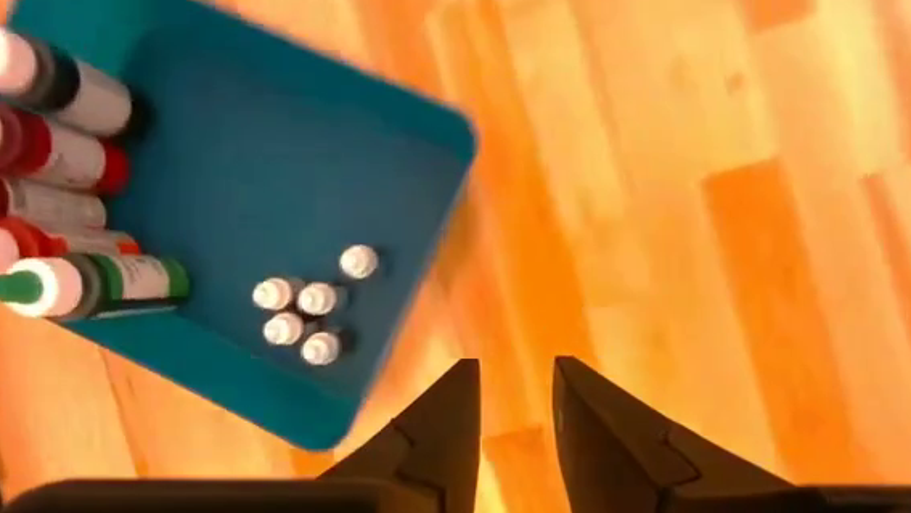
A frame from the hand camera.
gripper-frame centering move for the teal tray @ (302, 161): 11.7 cm left / 2.2 cm up.
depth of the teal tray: 32.3 cm.
